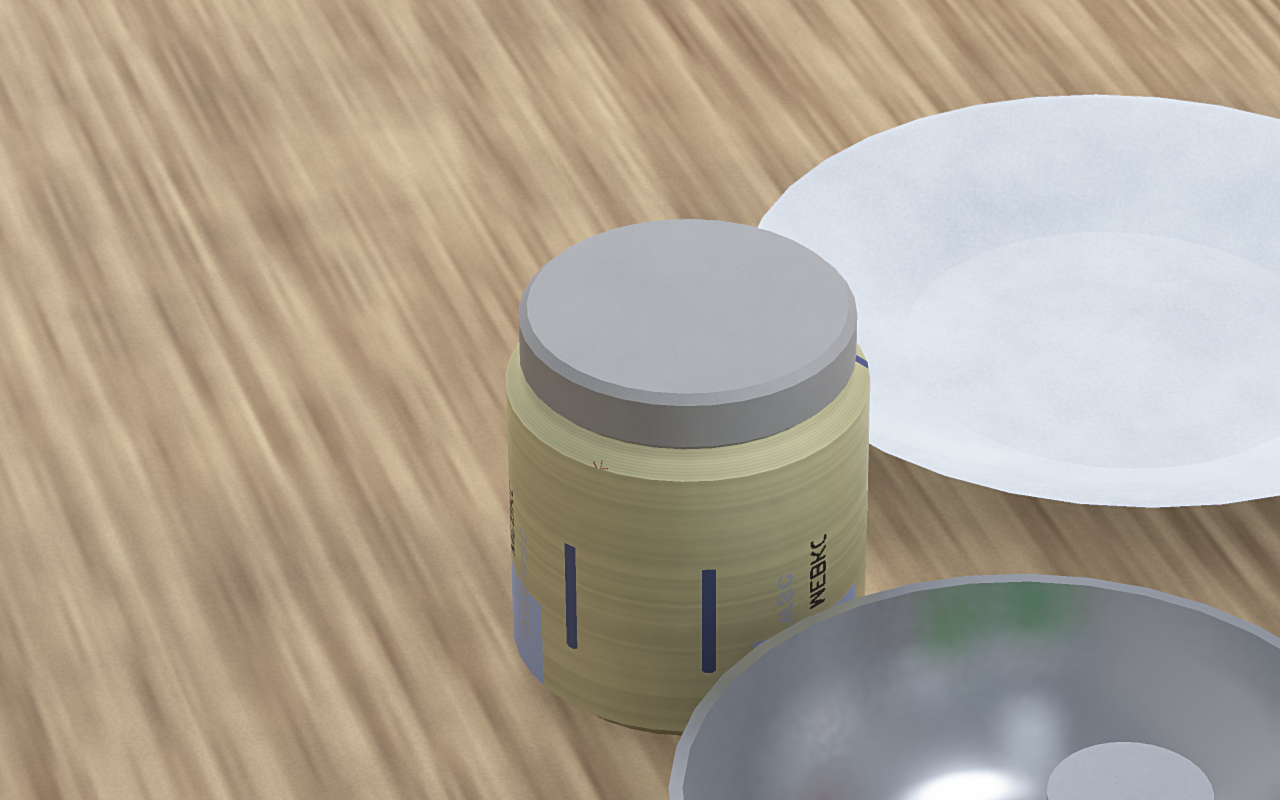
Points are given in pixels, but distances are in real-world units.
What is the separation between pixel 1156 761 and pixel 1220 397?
346mm

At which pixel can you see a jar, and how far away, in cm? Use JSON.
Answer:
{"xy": [680, 461], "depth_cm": 99.0}

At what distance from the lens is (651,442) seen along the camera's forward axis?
3.244ft

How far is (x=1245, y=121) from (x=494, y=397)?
0.229m

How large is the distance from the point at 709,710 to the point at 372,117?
1.143ft

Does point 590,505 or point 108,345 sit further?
point 108,345

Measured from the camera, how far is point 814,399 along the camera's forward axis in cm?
99.6

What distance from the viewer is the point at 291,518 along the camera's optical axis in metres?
1.111

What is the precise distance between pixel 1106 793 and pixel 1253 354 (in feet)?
1.234

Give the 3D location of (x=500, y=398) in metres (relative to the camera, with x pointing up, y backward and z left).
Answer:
(0.000, -1.154, 0.036)

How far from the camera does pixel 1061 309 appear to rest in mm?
1180

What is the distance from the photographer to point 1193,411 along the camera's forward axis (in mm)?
1139

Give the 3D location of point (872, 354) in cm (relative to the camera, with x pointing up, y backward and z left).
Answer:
(1.2, -115.6, -6.0)

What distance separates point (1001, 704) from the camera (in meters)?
1.012

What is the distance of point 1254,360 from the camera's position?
1.159 m

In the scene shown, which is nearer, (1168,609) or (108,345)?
(1168,609)

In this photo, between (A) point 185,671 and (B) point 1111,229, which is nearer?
(A) point 185,671

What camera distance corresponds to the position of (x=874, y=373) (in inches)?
45.15
